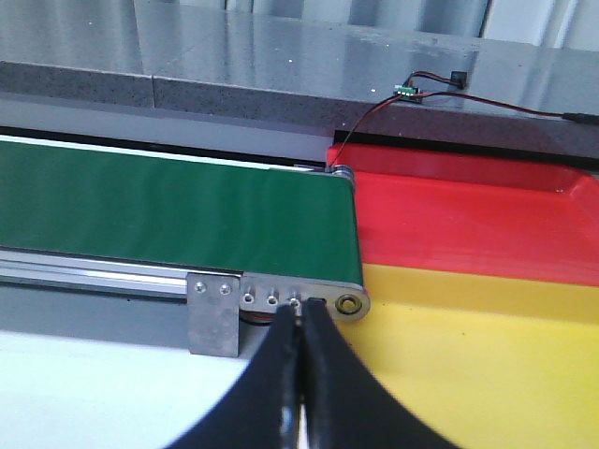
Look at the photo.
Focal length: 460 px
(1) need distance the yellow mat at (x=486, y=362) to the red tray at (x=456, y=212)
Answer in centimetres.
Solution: approx. 22.2 centimeters
